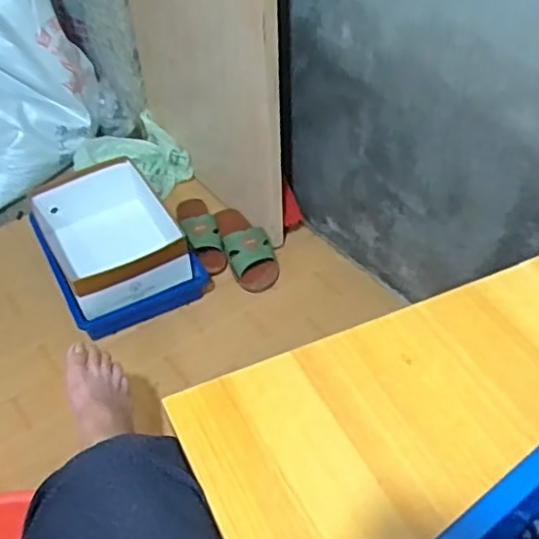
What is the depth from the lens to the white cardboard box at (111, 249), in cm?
124.7
